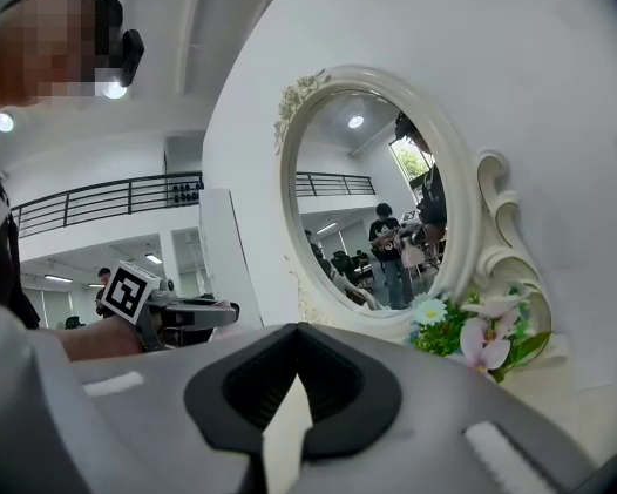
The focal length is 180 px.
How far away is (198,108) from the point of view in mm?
3625

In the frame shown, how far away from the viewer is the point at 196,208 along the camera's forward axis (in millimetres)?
3137

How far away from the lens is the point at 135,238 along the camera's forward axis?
248.2 cm

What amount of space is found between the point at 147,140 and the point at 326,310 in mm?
6028

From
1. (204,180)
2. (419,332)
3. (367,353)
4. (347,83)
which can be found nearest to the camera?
(367,353)

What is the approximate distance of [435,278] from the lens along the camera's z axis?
0.26m

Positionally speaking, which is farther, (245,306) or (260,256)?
(245,306)

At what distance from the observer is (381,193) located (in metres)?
0.35

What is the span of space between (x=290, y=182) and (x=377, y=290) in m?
0.43

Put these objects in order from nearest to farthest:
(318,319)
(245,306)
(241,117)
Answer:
1. (318,319)
2. (241,117)
3. (245,306)

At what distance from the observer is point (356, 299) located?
1.510 feet

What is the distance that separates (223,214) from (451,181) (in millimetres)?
1429

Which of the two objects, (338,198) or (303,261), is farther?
(303,261)

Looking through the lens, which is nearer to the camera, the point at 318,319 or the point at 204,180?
the point at 318,319

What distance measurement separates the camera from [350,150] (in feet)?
1.26

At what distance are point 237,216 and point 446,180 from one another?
1.31 metres

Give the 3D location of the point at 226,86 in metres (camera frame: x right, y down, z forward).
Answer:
(-0.688, -1.381, 1.092)

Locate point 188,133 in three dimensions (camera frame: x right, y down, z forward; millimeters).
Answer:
(-3361, -3180, 3782)

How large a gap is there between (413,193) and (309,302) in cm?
45.5

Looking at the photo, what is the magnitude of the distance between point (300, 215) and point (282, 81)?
1.606 feet

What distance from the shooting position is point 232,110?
3.285 feet

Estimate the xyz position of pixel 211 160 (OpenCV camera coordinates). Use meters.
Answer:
(-1.285, -1.152, 2.006)

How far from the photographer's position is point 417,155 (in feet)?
0.85
